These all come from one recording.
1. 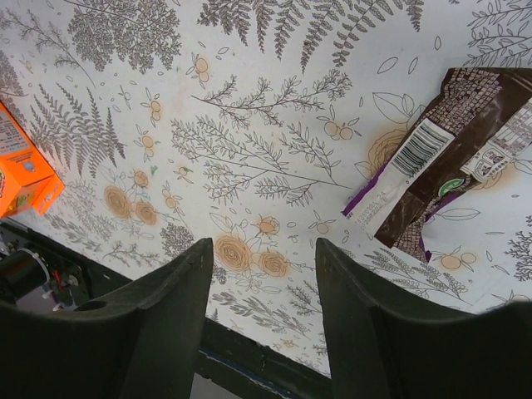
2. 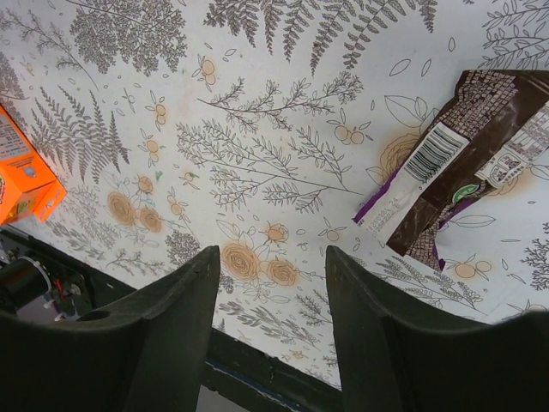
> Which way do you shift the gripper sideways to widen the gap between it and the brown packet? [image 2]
left
